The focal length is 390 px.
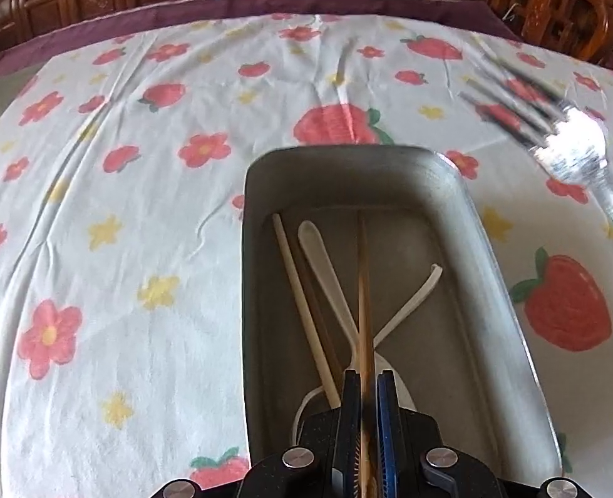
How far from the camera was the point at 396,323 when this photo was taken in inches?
8.15

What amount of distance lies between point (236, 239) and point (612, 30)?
813 millimetres

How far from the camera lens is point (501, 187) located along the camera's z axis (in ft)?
0.917

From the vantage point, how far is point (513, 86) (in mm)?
394

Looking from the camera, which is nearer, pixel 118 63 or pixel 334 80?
pixel 334 80

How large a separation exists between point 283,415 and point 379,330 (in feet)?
0.230

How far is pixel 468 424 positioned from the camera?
17.2 centimetres

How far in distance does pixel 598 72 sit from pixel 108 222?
2.466 ft

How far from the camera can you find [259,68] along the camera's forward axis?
38.6cm

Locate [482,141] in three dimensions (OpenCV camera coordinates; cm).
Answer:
(15.6, -10.2, 31.6)

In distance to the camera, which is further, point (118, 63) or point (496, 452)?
point (118, 63)

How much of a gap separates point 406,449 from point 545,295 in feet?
0.649

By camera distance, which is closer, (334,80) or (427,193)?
(427,193)

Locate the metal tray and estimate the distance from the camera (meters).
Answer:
(501,299), 0.162 meters

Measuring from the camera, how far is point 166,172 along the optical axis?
0.287m

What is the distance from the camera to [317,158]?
22.3 centimetres

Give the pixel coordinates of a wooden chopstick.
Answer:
(365, 312)

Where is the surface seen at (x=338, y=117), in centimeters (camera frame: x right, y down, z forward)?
(2.5, -11.6, 32.7)

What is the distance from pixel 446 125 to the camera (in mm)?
327
